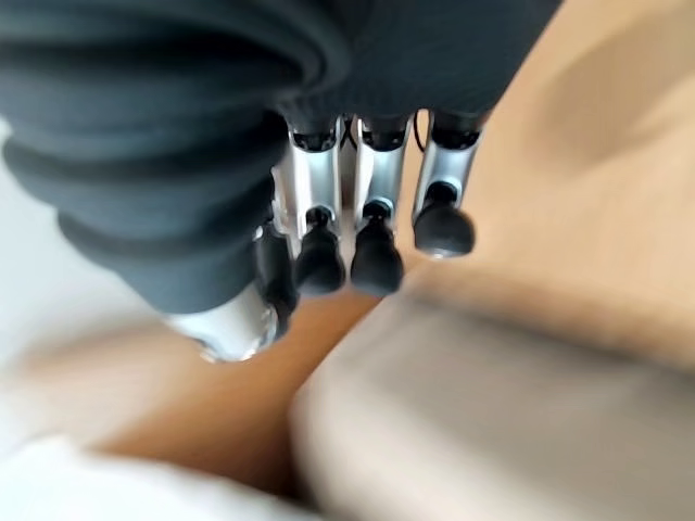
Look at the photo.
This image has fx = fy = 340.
Is the distance from the camera to the spot at 437,224 greater than the distance to the spot at 548,28?
(A) Yes
(B) No
-> (B) No
Find the depth of the spot at 219,239.
(A) 0.07 metres
(B) 0.03 metres
(C) 0.05 metres
-> (A) 0.07 metres
Could you estimate how far the spot at 255,325 is from the camera?
(A) 0.20 metres
(B) 0.10 metres
(C) 0.14 metres
(D) 0.07 metres
-> (B) 0.10 metres
Guess how far the spot at 373,54 is from the lens.
(A) 0.28 metres
(B) 0.03 metres
(C) 0.07 metres
(D) 0.14 metres
-> (C) 0.07 metres
From where this photo was taken, how far away is the spot at 494,43?
(A) 0.07 metres
(B) 0.13 metres
(C) 0.46 metres
(D) 0.25 metres
-> (A) 0.07 metres
